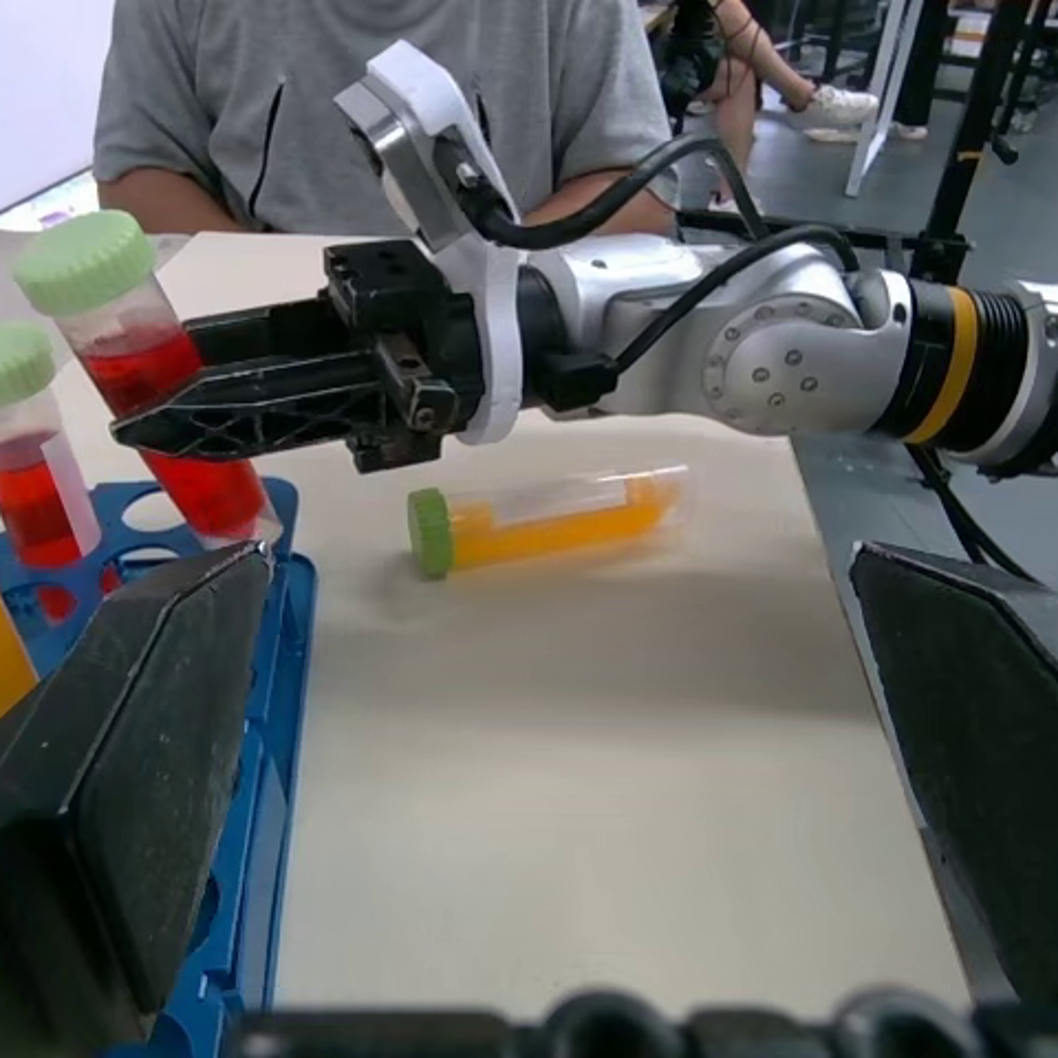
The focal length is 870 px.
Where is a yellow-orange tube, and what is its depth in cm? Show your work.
Location: (541, 519)
Opposite edges: (411, 535), (668, 513)
Size in the image = sqrt((668 - 411)^2 + (535 - 513)^2) = 258 px
Actual size: about 10.6 cm
Distance from the camera = focal length * actual size / size in the image = 870 * 10.6 / 258 = 35.7 cm
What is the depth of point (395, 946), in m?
0.23
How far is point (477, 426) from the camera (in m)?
0.27
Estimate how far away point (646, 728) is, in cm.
28.0
